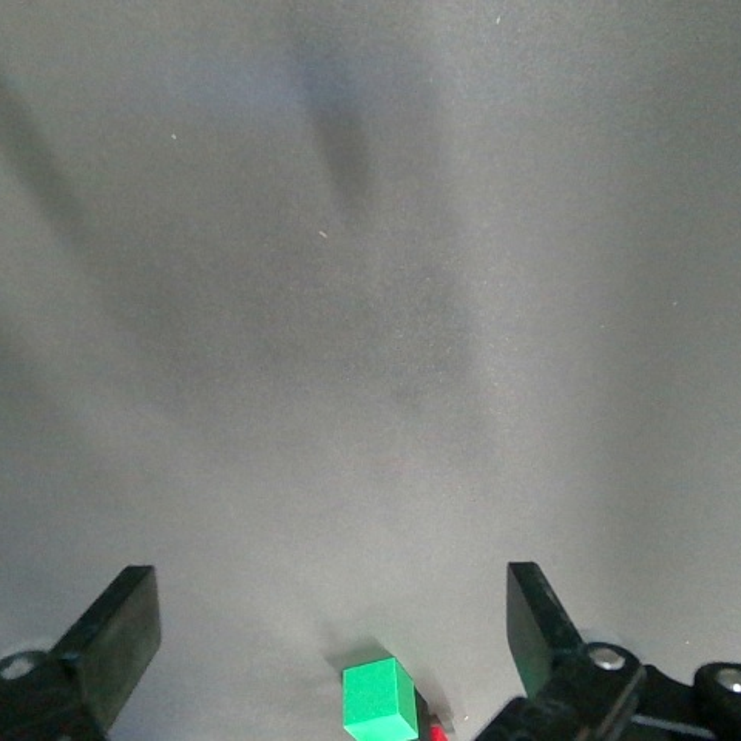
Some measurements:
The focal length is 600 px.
Needed: the hand-frame displacement taking the fingertips to the green cube at <378, 690>. Use inches.
right by 1 in, then down by 6 in, then forward by 7 in
